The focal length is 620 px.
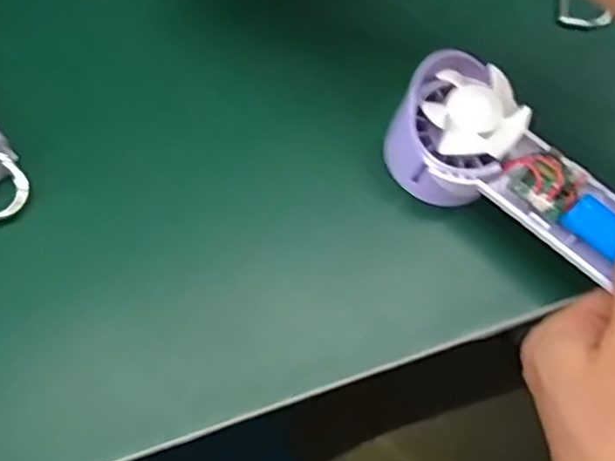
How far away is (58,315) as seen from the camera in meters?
0.53

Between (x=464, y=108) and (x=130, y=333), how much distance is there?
0.38 meters

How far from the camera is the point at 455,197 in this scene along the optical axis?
33.4 cm

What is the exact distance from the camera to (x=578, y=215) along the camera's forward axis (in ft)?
1.05

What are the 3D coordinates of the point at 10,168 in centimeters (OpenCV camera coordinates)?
(-15.6, -3.2, 31.0)

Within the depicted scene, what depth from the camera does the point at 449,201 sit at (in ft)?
1.11

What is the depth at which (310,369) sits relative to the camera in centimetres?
60.4

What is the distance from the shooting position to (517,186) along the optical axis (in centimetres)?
32.5

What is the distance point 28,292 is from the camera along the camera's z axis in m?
0.52

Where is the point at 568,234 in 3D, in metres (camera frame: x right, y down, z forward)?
(0.123, 0.003, 0.322)

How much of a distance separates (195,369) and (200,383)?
0.57 inches

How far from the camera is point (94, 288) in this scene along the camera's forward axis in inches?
21.62

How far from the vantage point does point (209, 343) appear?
1.921 feet

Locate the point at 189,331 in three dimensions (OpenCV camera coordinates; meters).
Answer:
(-0.114, 0.097, 0.580)
